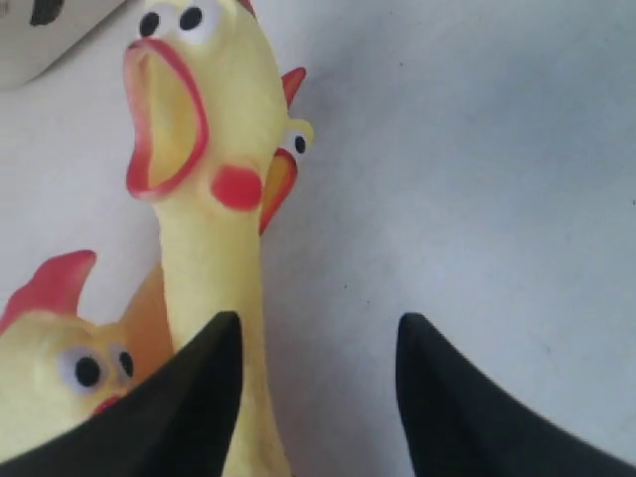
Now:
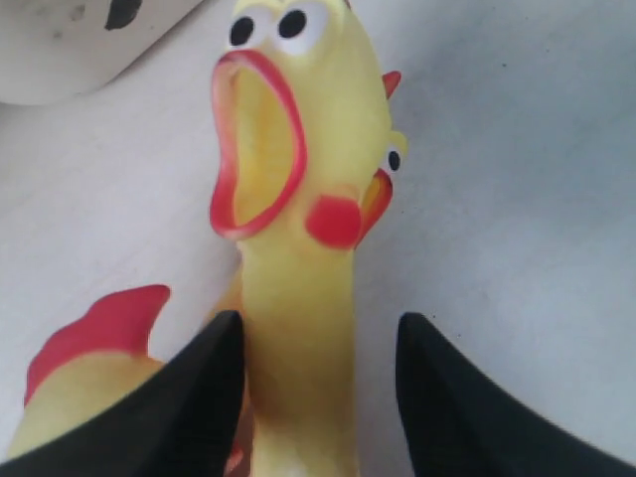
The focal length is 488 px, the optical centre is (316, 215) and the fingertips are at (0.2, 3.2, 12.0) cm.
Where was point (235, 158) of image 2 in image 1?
[148, 133]
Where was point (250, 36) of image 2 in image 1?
[156, 28]
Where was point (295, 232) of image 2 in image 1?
[203, 196]
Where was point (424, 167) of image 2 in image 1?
[333, 153]
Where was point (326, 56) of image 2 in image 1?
[222, 46]
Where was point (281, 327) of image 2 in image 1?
[195, 281]
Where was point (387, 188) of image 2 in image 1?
[292, 167]
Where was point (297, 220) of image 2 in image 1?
[204, 186]
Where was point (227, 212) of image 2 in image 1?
[141, 178]
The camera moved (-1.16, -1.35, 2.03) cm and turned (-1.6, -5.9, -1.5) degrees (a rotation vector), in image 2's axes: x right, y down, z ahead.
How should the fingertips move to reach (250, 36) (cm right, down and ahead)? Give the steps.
In image 1: (156, 28)
Lens distortion: small
Corrected for the turn = (156, 28) rotated by (1.6, 5.9, 1.5) degrees = (214, 14)
Shift in x = 214 - 250 = -36 px
Pixels from centre = 214 - 316 = -102 px
Depth = (focal length * move right - pixels from centre * move ahead) / shift = (488 * (-1.16) - (-102) * 2.03) / (-36) = (-566.08 - (-207.06)) / (-36) = -359.02 / (-36) = 10.0 cm
Right of the camera = (x - centre x) * depth / focal length = (250 - 316) * 10.0 / 488 = -1.4 cm
Down from the camera = (y - centre y) * depth / focal length = (36 - 215) * 10.0 / 488 = -3.7 cm
Offset = (right, down, depth) - fingertips = (-1.4, -3.7, 10.0) - (0.2, 3.2, 12.0) = (-1.6, -6.9, -2.0) cm
Between the fingers? no
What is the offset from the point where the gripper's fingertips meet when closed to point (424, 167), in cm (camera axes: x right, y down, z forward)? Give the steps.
In image 1: (333, 153)
Lens distortion: small
Corrected for the turn = (333, 153) rotated by (1.6, 5.9, 1.5) degrees = (386, 140)
Shift in x = 386 - 424 = -38 px
Pixels from centre = 386 - 316 = 70 px
Depth = (focal length * move right - pixels from centre * move ahead) / shift = (488 * (-1.16) - 70 * 2.03) / (-38) = (-566.08 - 142.1) / (-38) = -708.18 / (-38) = 18.6 cm
Right of the camera = (x - centre x) * depth / focal length = (424 - 316) * 18.6 / 488 = 4.1 cm
Down from the camera = (y - centre y) * depth / focal length = (167 - 215) * 18.6 / 488 = -1.8 cm
Offset = (right, down, depth) - fingertips = (4.1, -1.8, 18.6) - (0.2, 3.2, 12.0) = (3.9, -5.0, 6.6) cm
Between the fingers? no
